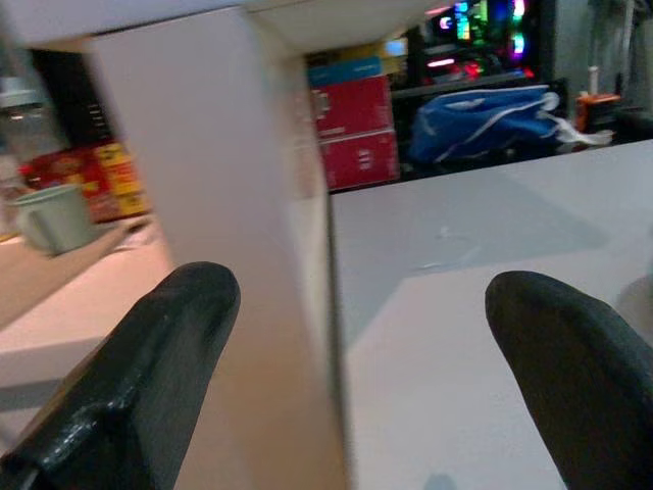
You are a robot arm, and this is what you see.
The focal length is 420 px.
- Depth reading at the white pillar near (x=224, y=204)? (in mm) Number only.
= 265
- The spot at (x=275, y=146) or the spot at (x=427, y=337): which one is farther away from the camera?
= spot at (x=427, y=337)
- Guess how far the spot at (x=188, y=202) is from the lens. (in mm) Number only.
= 265
